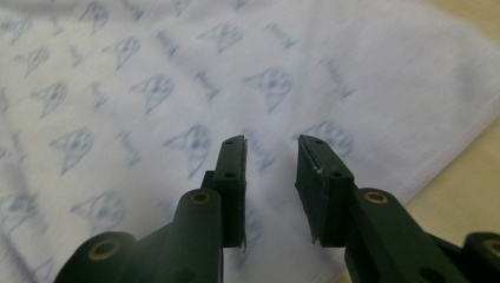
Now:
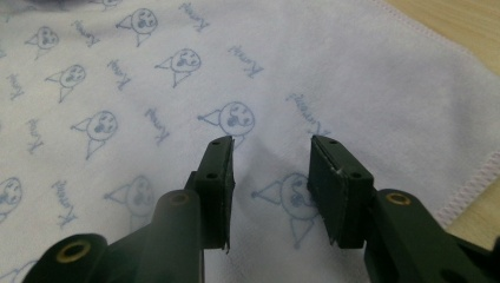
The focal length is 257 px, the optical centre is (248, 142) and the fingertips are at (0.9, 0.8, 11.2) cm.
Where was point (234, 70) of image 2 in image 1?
[270, 42]
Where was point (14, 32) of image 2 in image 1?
[67, 9]
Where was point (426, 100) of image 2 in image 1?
[434, 65]
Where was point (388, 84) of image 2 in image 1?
[402, 53]
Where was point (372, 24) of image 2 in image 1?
[387, 5]
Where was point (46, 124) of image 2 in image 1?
[109, 87]
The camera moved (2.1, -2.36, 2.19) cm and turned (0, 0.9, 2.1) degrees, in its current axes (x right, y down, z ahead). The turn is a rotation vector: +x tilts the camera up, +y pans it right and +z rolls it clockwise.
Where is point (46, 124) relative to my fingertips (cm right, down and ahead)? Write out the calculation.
In image 1: (109, 87)
Lens distortion: small
Without the rotation = (109, 87) rotated by (0, -0.9, -2.1) degrees = (102, 92)
Parallax in x = 102 − 46 = 56 px
Pixels from centre = 102 − 248 = -146 px
Depth = (focal length × move right − pixels from centre × move ahead) / parallax = (257 × 2.1 − (-146) × 2.19) / 56 = (539.7 − (-319.74)) / 56 = 859.44 / 56 = 15.3 cm
Right of the camera ≈ -12.2 cm
Down from the camera ≈ -1.1 cm
From the fingertips = (right, down, depth) − fingertips = (-12.2, -1.1, 15.3) − (0.9, 0.8, 11.2) = (-13.1, -1.9, 4.1) cm
Between the fingers? no
